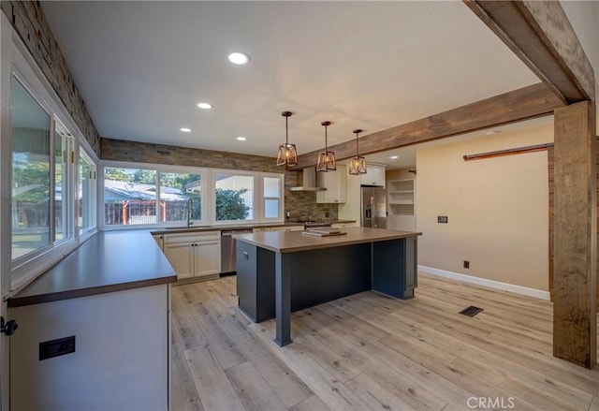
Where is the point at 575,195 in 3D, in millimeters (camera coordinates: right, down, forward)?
(2091, -78, 2000)

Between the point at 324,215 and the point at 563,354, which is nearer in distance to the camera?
the point at 563,354

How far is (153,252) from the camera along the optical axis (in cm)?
214

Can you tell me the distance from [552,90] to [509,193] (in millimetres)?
2377

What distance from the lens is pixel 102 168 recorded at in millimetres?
4031

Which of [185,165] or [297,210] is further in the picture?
[297,210]

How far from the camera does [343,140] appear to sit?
4.16 m

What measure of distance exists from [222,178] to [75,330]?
13.4 feet

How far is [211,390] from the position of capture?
5.88ft

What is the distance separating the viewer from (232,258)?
4629 mm

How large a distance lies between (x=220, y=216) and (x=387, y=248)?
3126 millimetres

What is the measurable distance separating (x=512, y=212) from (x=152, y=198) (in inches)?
218

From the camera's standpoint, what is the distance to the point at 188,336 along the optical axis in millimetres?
2510

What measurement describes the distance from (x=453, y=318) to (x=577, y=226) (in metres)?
1.43

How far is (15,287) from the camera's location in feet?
3.71

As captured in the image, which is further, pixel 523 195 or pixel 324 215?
pixel 324 215

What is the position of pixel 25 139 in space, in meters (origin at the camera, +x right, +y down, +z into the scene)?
(-1.46, -0.35, 1.41)

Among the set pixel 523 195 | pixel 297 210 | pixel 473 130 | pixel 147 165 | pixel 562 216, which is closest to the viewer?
pixel 562 216

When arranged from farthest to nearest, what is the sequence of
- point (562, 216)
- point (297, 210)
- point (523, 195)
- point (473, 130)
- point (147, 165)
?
point (297, 210)
point (147, 165)
point (523, 195)
point (473, 130)
point (562, 216)

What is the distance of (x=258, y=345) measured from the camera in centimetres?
235

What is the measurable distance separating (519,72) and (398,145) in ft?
4.76

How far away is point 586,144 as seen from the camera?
1.96 m

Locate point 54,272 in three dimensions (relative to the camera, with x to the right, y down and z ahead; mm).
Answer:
(-1368, 377, 1474)
